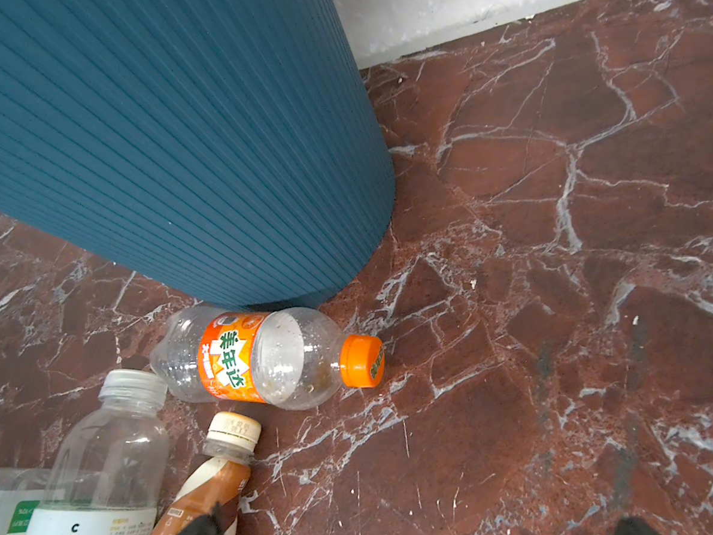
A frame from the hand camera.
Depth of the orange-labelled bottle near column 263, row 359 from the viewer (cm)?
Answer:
about 25 centimeters
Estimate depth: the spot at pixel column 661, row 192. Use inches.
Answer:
about 10 inches
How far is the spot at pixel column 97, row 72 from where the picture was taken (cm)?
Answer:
about 16 centimeters
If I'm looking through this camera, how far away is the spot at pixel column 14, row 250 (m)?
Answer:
about 0.55 meters
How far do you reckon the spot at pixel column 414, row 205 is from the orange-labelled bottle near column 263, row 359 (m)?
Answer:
about 0.16 meters
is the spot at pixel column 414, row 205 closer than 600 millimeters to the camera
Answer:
yep
